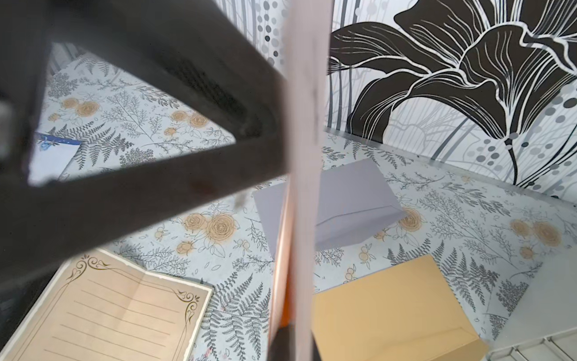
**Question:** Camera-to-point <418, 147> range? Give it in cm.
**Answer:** ~55.6cm

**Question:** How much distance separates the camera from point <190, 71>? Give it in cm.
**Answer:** ~7.0cm

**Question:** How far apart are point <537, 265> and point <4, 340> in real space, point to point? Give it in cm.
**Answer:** ~68.8cm

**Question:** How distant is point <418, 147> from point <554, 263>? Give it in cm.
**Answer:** ~25.2cm

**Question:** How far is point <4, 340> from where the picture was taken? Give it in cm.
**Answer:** ~34.4cm

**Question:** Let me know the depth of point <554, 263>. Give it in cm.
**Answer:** ~39.8cm

